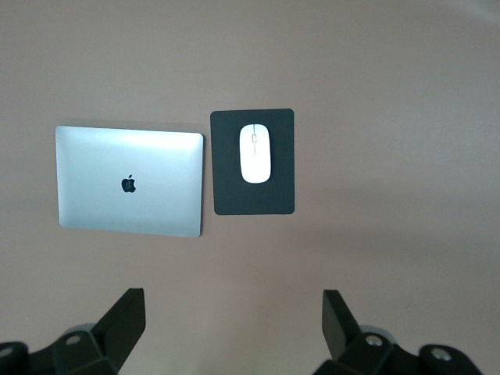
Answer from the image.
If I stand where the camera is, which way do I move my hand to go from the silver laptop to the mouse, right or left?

right

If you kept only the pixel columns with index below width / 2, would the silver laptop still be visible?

yes

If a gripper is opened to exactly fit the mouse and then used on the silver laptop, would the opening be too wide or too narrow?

too narrow

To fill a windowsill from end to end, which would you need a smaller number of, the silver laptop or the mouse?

the silver laptop

